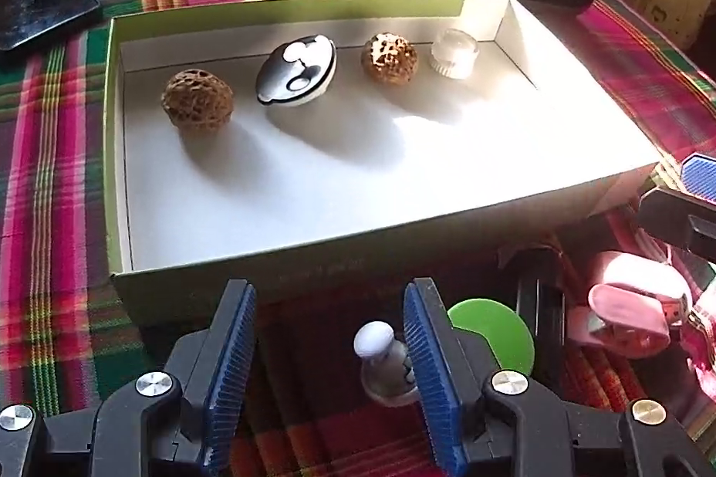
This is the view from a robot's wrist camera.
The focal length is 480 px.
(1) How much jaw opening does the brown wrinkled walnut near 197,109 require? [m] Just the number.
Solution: 0.031
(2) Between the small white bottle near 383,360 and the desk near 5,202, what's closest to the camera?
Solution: small white bottle
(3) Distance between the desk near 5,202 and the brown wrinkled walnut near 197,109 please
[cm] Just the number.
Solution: 9.7
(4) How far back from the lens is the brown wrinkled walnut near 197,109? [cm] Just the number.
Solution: 19.3
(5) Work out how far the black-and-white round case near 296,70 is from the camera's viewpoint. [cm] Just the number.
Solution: 22.3
